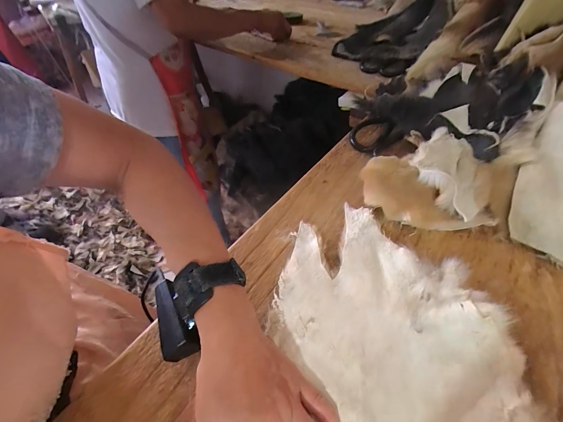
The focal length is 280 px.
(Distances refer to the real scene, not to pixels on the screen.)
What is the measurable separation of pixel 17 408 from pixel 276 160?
4.123 feet

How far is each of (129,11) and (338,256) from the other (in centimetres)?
78.9

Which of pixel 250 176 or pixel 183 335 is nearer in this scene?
pixel 183 335

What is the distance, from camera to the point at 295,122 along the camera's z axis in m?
1.288

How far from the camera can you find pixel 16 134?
0.603 ft

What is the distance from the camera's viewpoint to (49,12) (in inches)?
49.50

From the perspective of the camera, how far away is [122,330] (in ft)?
1.262

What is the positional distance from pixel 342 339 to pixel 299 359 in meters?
0.044

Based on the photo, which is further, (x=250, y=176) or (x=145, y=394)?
(x=250, y=176)

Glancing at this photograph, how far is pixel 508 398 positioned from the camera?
22.2cm

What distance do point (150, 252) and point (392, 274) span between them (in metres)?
1.327

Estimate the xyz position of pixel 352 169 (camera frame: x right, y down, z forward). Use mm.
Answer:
(103, -61, 405)

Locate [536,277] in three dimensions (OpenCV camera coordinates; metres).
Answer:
(0.271, 0.070, 0.297)

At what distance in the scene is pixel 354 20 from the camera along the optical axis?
0.958 m

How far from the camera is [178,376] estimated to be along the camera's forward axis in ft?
0.829

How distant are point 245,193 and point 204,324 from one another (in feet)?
3.909

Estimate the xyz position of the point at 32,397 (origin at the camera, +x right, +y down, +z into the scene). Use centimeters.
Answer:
(-16.7, 12.5, 18.8)

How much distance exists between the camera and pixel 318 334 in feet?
0.877

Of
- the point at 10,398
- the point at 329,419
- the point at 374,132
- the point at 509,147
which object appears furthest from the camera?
the point at 374,132

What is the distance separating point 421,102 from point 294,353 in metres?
0.379

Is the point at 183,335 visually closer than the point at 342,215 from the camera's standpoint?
Yes

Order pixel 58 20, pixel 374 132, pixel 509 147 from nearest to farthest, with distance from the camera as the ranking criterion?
pixel 509 147
pixel 374 132
pixel 58 20

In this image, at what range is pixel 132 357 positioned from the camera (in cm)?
26.4
